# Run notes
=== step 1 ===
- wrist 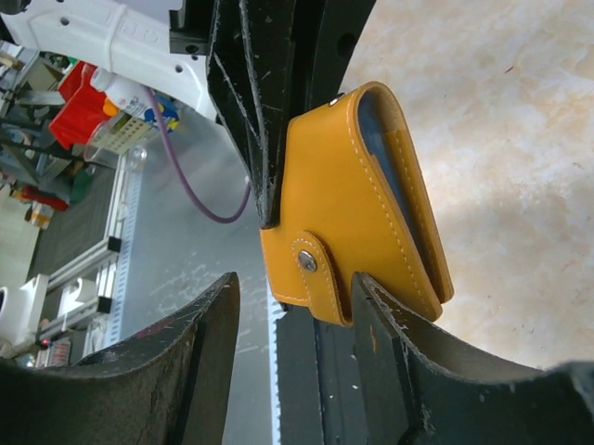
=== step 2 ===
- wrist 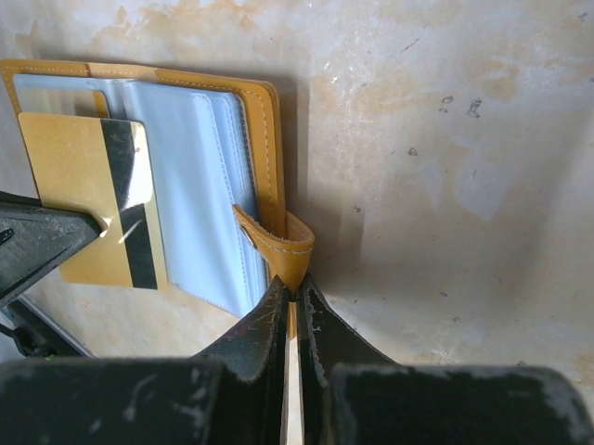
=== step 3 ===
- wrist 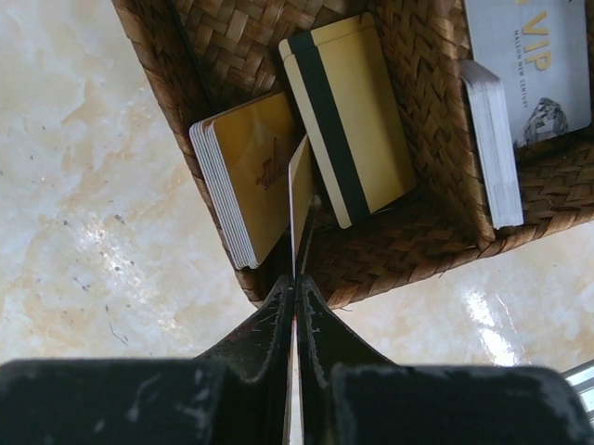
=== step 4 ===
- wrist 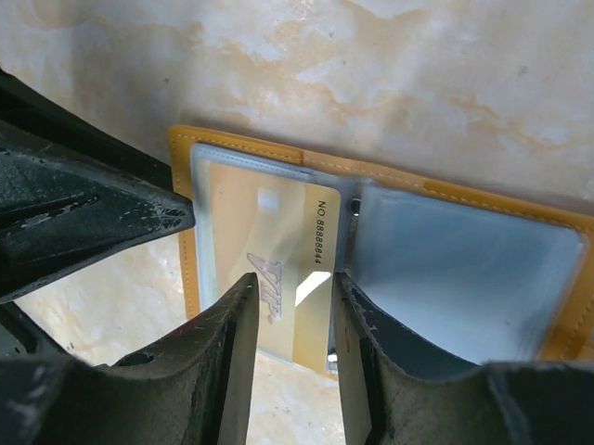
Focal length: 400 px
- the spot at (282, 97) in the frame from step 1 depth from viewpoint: 152 millimetres
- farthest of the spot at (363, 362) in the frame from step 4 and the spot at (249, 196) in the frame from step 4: The spot at (249, 196) in the frame from step 4
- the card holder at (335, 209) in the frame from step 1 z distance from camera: 140 millimetres
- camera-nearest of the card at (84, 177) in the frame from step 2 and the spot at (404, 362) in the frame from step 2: The spot at (404, 362) in the frame from step 2
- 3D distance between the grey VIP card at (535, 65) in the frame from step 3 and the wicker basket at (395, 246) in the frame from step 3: 118 millimetres
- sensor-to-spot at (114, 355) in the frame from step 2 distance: 313 millimetres
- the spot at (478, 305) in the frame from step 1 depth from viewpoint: 322 millimetres
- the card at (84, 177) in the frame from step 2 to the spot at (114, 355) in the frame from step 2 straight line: 193 millimetres
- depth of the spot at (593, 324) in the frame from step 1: 267 millimetres
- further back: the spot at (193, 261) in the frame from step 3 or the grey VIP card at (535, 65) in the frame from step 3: The spot at (193, 261) in the frame from step 3
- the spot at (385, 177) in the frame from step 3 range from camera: 213 millimetres
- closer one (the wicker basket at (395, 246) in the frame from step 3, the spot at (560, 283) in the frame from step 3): The wicker basket at (395, 246) in the frame from step 3
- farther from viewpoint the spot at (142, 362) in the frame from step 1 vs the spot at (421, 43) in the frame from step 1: The spot at (421, 43) in the frame from step 1
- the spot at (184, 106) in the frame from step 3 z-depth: 147 millimetres
